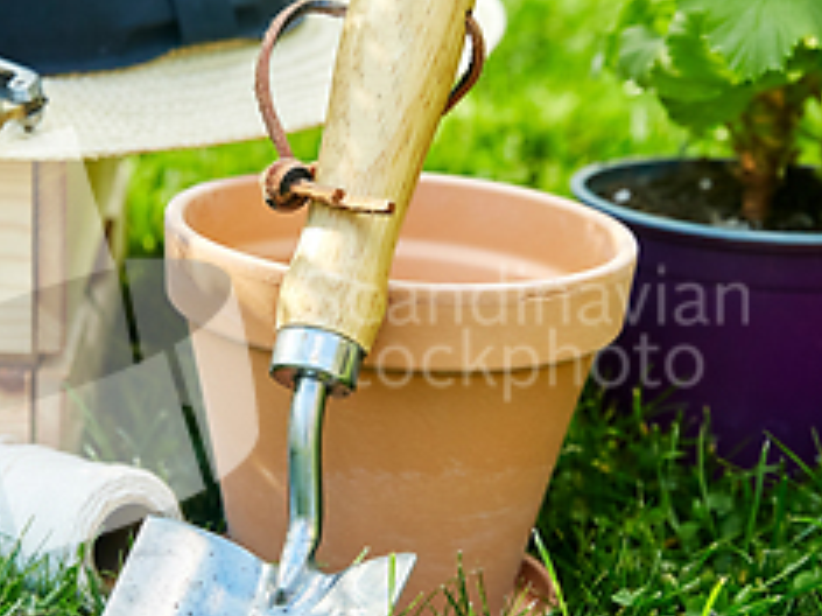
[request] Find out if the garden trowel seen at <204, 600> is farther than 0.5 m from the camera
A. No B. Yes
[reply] B.
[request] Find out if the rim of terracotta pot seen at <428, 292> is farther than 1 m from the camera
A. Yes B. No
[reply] B.
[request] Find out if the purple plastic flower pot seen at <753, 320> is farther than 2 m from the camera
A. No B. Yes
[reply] A.
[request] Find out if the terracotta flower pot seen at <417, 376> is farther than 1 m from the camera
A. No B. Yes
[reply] A.
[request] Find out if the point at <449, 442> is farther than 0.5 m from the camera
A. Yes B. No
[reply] A.
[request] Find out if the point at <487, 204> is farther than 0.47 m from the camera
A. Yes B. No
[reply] A.
